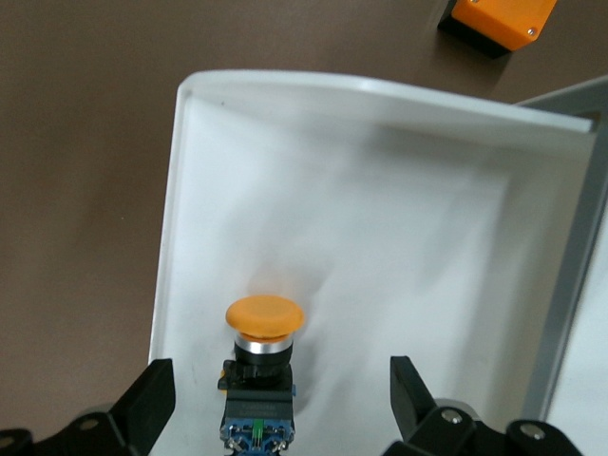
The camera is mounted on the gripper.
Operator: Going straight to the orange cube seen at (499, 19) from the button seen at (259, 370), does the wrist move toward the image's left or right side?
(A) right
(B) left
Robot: (A) right
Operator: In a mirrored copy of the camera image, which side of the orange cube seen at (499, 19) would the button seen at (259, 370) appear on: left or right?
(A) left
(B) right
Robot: (B) right
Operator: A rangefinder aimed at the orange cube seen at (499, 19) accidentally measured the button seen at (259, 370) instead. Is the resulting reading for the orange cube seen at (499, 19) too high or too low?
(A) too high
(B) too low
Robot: (B) too low
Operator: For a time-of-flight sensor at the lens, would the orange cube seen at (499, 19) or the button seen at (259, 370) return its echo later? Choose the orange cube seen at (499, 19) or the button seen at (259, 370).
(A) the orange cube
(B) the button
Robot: (A) the orange cube
